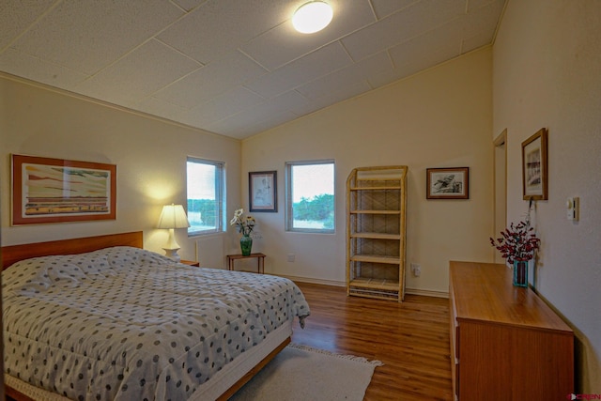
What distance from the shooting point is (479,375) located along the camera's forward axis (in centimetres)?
169

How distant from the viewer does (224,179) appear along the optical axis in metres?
4.98

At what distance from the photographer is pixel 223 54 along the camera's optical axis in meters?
2.84

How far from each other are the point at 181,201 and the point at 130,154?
0.90 metres

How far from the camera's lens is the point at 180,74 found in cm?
301

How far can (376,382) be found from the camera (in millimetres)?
2332

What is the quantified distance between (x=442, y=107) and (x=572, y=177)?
8.78ft

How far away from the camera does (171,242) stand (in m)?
3.77

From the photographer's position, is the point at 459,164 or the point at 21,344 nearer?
the point at 21,344

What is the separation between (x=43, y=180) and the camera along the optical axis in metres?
2.79

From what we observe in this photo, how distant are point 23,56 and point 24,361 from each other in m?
2.06

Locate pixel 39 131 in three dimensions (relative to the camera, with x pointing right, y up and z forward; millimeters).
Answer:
(-2186, 583, 2770)

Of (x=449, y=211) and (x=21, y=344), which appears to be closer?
(x=21, y=344)

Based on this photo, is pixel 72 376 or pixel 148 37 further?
pixel 148 37

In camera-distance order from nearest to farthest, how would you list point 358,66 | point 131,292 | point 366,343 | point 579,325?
point 579,325, point 131,292, point 366,343, point 358,66

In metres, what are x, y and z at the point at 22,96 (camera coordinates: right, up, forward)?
(-2.24, 0.84, 2.65)

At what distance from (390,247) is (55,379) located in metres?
3.62

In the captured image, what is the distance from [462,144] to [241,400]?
3.55m

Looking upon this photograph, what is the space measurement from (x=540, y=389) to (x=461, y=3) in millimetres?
2900

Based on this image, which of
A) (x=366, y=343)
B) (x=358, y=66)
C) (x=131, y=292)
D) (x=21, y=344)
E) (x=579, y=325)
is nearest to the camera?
(x=579, y=325)

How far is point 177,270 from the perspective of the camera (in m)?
3.06

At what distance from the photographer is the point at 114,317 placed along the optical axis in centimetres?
188

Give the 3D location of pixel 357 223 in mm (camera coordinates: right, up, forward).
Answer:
(777, -308, 4516)
